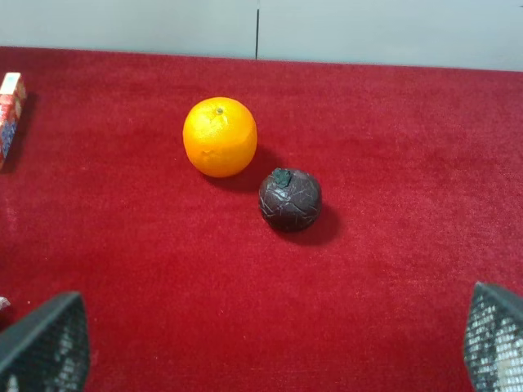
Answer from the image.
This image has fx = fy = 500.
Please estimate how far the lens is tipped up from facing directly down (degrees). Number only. 41
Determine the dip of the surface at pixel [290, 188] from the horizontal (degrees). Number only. 14
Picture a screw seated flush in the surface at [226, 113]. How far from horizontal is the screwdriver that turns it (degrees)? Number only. 82
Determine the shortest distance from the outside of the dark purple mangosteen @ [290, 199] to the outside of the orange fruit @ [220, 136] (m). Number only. 0.04
